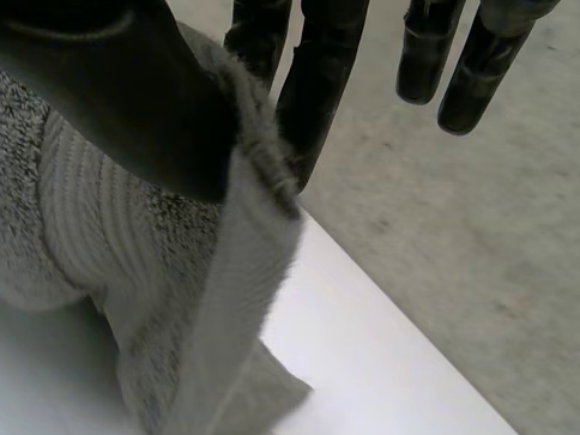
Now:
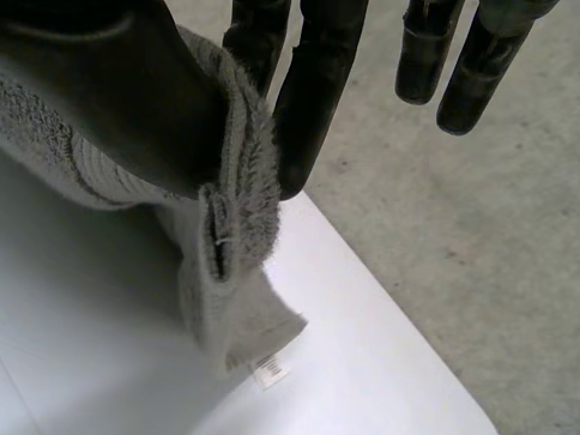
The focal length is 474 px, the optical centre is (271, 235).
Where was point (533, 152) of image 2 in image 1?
[576, 201]
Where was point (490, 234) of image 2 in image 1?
[541, 285]
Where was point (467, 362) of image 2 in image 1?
[532, 421]
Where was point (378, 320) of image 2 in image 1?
[432, 381]
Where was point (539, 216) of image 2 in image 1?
out of view
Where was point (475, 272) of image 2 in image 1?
[529, 325]
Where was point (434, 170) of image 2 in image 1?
[475, 224]
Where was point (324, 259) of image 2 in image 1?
[371, 320]
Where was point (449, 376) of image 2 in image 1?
out of view
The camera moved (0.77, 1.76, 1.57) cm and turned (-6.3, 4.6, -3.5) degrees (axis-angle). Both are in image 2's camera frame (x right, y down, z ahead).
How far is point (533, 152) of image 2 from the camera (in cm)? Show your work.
Same point in image 1: (576, 201)
Lens distortion: small
Corrected for the turn = (576, 201) rotated by (6.3, -4.6, 3.5) degrees = (531, 168)
Shift in y = 168 - 152 = 16 px
Pixels from centre = 168 - 235 = -67 px
Depth = (focal length * move down - pixels from centre * move ahead) / shift = (474 * 1.76 - (-67) * 1.57) / 16 = (834.24 - (-105.19)) / 16 = 939.43 / 16 = 58.7 cm
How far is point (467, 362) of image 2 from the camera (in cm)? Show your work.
Same point in image 1: (532, 421)
Lens distortion: small
Corrected for the turn = (532, 421) rotated by (6.3, -4.6, 3.5) degrees = (467, 371)
Shift in y = 371 - 362 = 9 px, too small to triangulate
Estimated depth ≈ 66.0 cm
